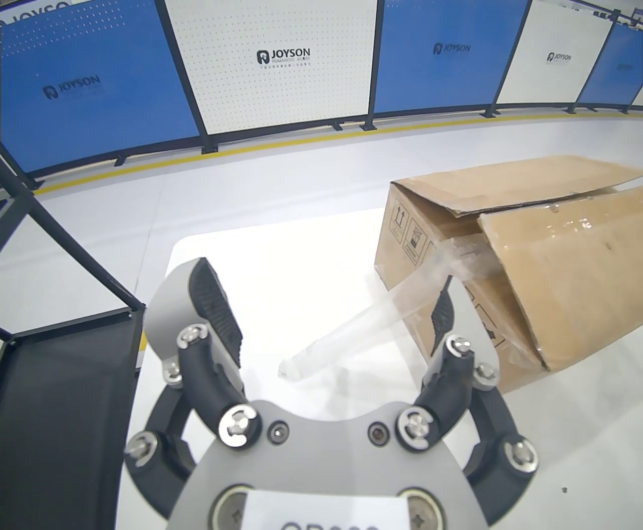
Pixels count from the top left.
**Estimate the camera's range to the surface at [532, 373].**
Along the camera's viewing axis, the surface at [532, 373] is 6 in out.

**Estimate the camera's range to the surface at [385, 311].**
Along the camera's viewing axis, the surface at [385, 311] is 9 in out.

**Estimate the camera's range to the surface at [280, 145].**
Along the camera's viewing axis, the surface at [280, 145] is 82 in out.

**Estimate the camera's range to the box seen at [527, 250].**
Along the camera's viewing axis, the box seen at [527, 250] is 7 in out.

